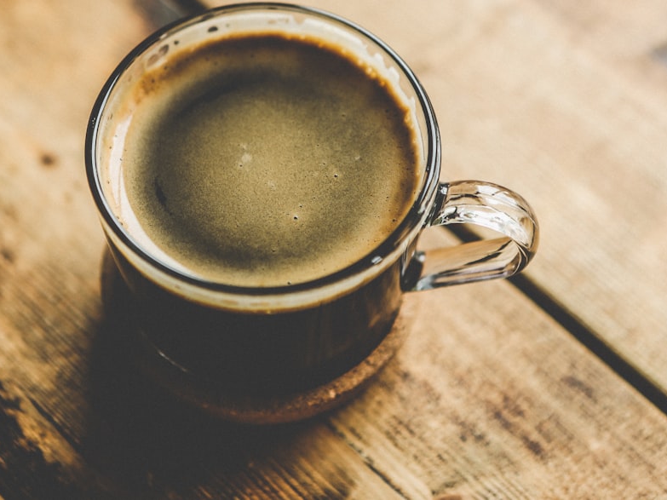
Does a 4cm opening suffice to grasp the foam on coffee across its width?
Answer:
nope
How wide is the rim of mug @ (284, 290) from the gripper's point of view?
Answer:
8.1cm
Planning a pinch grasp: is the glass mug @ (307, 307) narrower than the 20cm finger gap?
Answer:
yep
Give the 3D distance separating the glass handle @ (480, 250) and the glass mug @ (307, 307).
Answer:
5.9cm
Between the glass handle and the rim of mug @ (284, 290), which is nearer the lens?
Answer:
the rim of mug
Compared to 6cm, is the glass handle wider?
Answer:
nope
